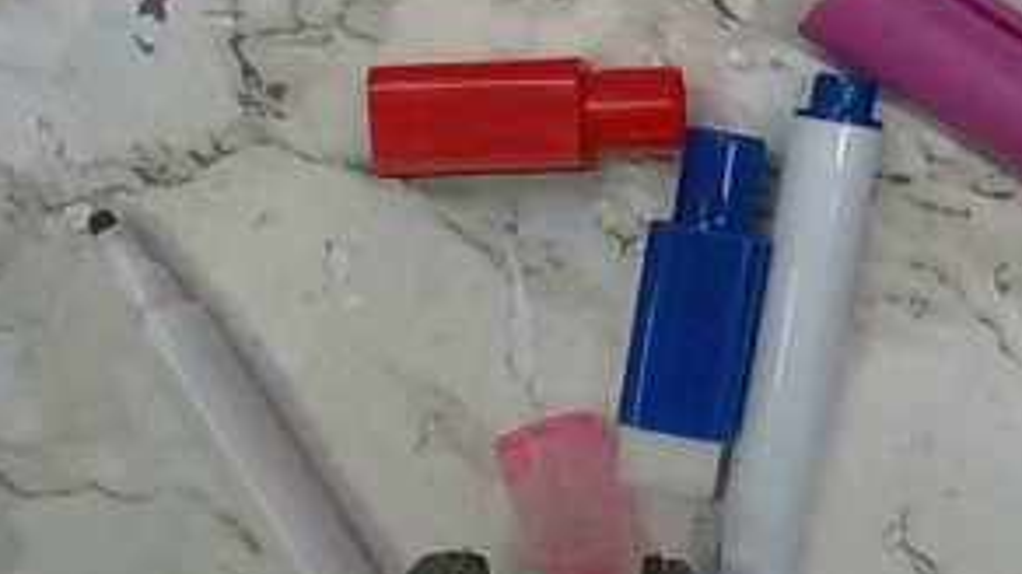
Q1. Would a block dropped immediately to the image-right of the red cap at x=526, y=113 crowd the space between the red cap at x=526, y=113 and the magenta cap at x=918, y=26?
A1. yes

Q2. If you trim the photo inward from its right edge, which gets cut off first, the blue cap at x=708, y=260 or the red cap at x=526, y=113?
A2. the blue cap

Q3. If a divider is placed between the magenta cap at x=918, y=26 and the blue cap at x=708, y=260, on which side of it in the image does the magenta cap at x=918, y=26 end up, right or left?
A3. right

